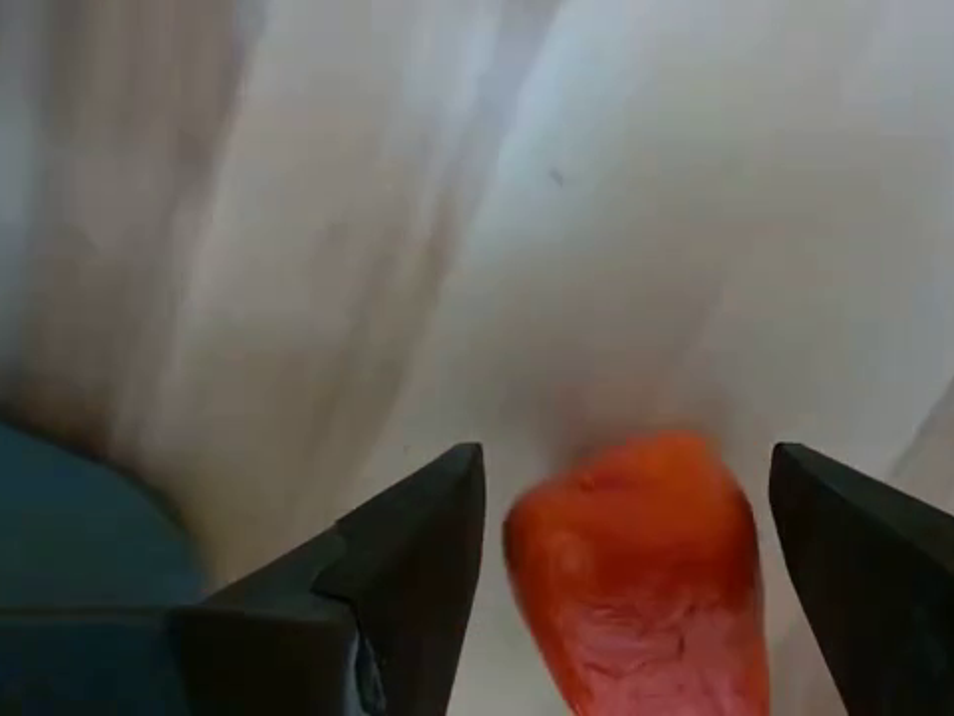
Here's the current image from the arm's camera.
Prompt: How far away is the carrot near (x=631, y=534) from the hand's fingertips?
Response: 0.5 in

